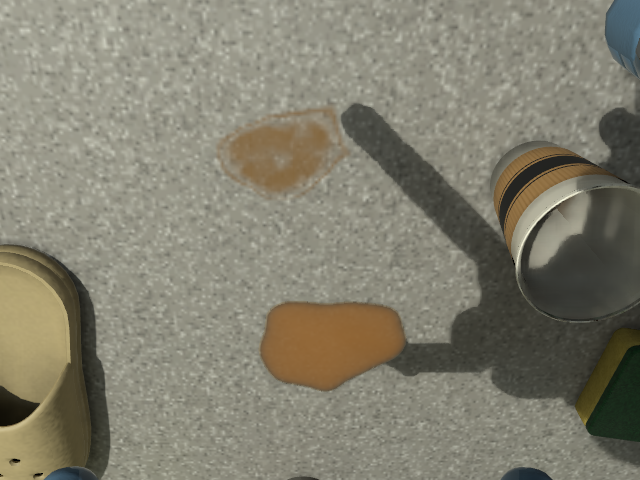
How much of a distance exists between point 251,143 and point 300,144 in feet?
0.111

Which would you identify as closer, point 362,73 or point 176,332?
point 362,73

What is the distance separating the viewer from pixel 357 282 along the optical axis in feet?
1.574

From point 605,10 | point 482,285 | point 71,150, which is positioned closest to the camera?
point 605,10

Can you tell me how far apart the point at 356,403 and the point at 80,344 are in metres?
0.239

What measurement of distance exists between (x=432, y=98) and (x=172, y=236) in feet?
0.700

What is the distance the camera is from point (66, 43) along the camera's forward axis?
1.275 feet

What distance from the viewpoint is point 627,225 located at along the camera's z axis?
37.9 cm

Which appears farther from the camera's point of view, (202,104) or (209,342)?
(209,342)

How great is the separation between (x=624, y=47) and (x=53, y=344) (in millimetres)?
460

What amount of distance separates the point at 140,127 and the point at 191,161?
41 millimetres

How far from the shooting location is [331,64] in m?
0.399

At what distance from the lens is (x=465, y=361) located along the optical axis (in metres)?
0.520

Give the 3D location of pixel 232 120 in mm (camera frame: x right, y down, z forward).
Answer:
(-60, -81, 415)

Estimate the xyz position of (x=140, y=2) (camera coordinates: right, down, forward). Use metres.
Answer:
(-0.111, -0.147, 0.378)

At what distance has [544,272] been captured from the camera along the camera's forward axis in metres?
0.397

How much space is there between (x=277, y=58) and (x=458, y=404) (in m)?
0.339

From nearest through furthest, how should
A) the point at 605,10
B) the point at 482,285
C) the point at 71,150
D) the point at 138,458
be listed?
1. the point at 605,10
2. the point at 71,150
3. the point at 482,285
4. the point at 138,458

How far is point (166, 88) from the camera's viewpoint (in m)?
0.404

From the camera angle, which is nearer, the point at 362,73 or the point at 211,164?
the point at 362,73

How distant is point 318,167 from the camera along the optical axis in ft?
1.418

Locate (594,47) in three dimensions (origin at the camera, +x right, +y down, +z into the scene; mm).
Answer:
(179, -126, 397)

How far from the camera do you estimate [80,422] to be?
508 millimetres
